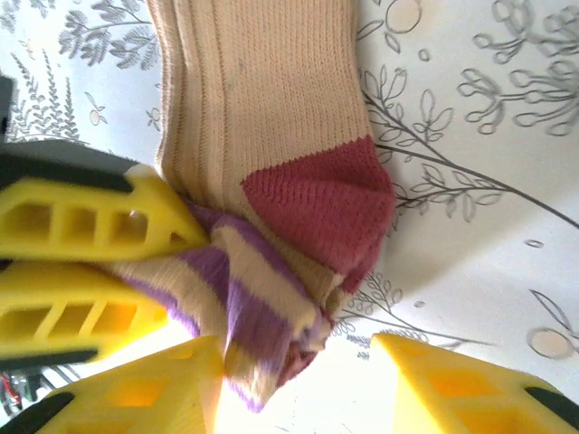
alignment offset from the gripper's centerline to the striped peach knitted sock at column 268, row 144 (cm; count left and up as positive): [+1, +5]
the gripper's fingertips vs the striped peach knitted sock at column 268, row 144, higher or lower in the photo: lower
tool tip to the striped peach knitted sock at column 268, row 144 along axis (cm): 4
